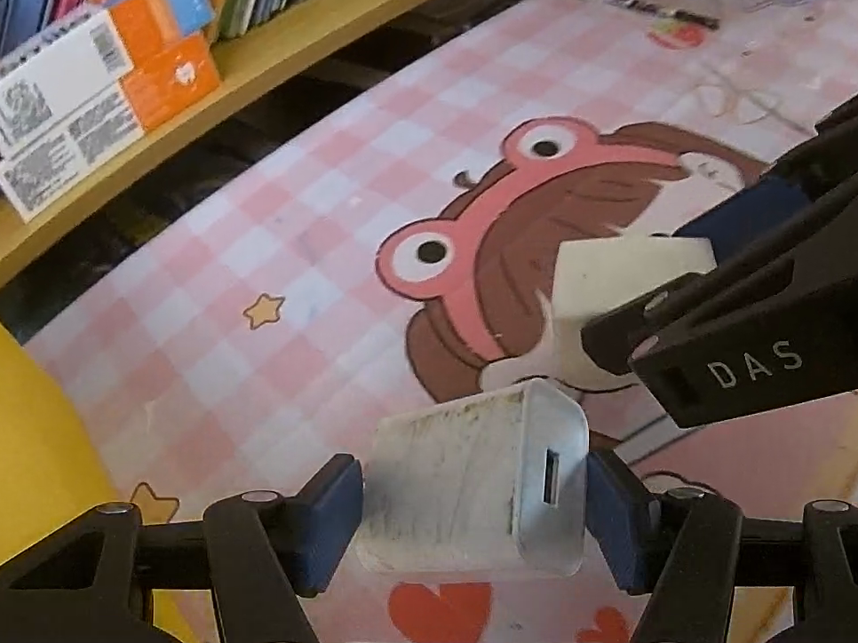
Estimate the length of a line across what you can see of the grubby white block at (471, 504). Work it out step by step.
True span ≈ 4.0 cm
Edge pixels: (468, 578), (476, 395)
Span in pixels = sqrt((476 - 468)^2 + (578 - 395)^2) = 183 px
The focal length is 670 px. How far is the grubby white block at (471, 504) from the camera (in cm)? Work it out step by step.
Distance = focal length * true span / span in pixels = 670 * 4.0 / 183 = 14.6 cm
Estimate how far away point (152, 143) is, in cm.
33.9
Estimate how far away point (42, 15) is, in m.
0.305
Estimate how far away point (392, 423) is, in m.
0.161
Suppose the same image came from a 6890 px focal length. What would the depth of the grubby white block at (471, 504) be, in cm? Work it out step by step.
Distance = focal length * true span / span in pixels = 6890 * 4.0 / 183 = 150.6 cm
